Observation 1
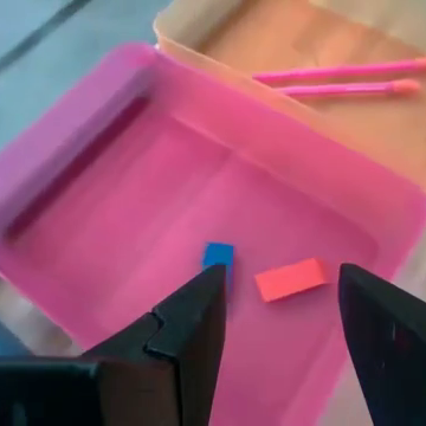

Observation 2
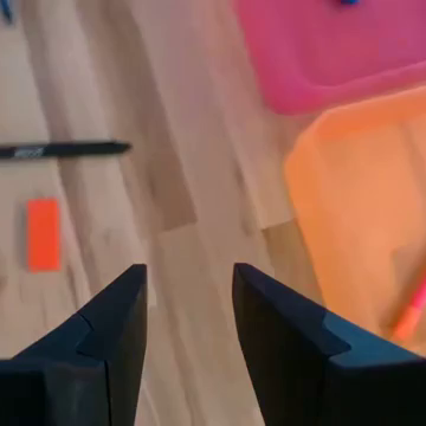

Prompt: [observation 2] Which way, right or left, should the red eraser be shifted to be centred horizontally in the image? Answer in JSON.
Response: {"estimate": "right"}

